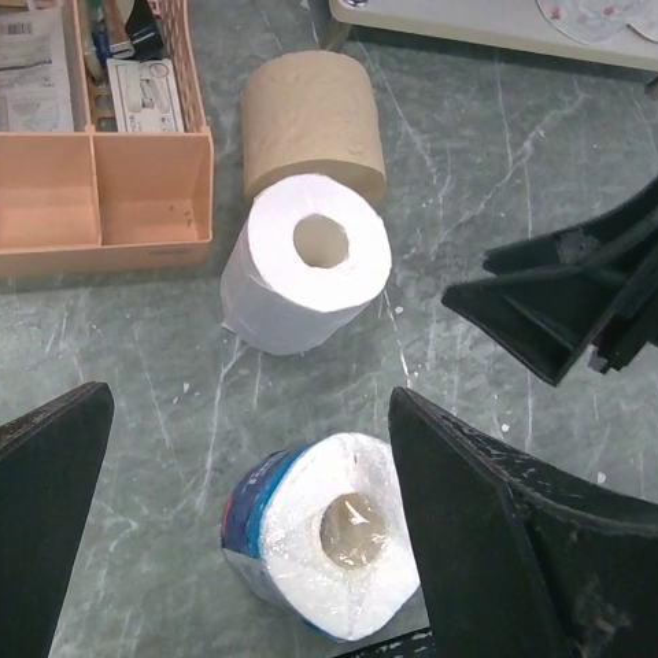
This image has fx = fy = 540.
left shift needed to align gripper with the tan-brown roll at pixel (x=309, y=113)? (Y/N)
N
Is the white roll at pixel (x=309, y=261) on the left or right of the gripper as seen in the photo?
Right
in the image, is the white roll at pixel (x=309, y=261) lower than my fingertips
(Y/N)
N
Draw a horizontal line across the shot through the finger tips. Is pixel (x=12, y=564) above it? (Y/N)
N
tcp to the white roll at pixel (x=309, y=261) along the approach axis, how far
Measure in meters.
0.203 m
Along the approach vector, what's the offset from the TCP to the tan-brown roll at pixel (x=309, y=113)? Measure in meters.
0.305 m
